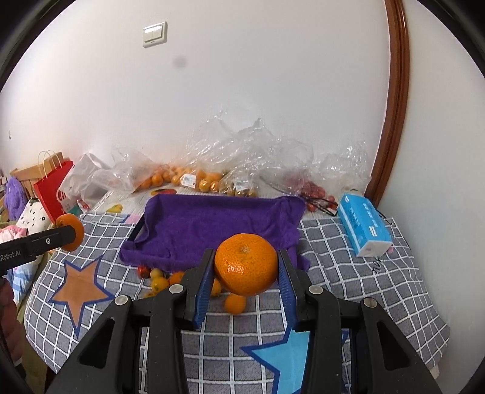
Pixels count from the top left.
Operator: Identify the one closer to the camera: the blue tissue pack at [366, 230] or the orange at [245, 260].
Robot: orange
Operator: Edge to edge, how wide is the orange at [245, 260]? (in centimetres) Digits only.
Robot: 3.6
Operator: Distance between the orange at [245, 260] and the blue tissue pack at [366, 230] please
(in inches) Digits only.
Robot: 13.1
